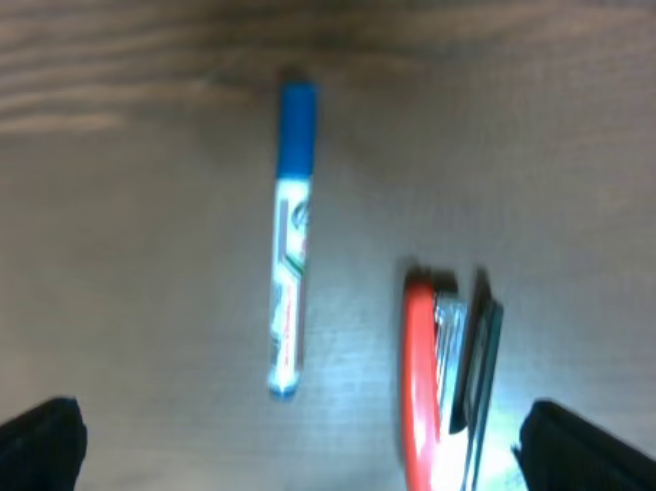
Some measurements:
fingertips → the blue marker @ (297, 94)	140 millimetres
